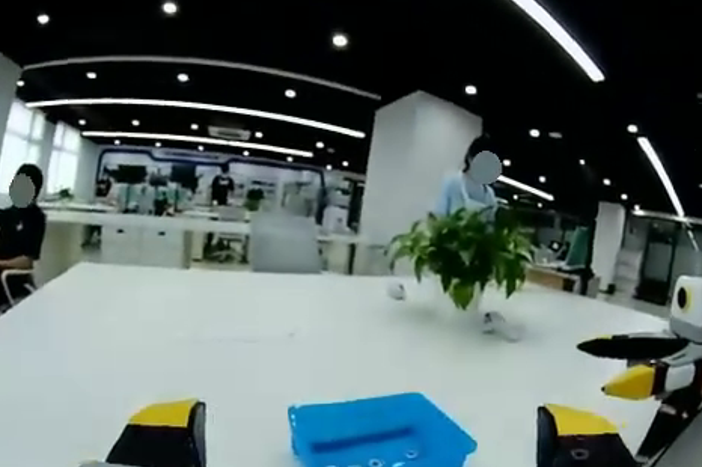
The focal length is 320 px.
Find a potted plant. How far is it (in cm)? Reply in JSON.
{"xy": [472, 249], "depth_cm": 72.2}
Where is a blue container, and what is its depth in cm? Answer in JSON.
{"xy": [368, 452], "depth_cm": 30.7}
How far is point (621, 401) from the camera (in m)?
0.414
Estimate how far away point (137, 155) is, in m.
4.198
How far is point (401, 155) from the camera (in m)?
3.269
